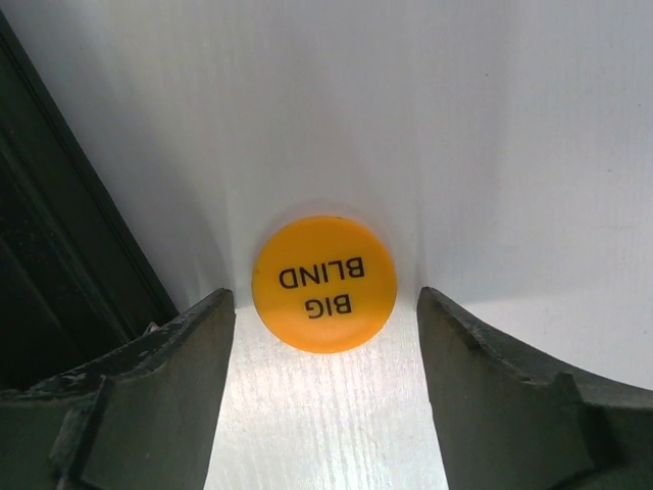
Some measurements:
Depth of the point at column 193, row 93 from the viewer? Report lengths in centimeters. The point at column 193, row 93 sits about 13.0 cm away.
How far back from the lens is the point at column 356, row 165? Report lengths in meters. Depth: 0.136 m.
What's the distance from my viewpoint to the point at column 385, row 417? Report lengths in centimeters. Close to 16.5 cm.
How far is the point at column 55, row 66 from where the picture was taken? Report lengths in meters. About 0.128 m from the camera.
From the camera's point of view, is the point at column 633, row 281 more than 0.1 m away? yes
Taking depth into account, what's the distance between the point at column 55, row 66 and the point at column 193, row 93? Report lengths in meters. Somewhere around 0.040 m.
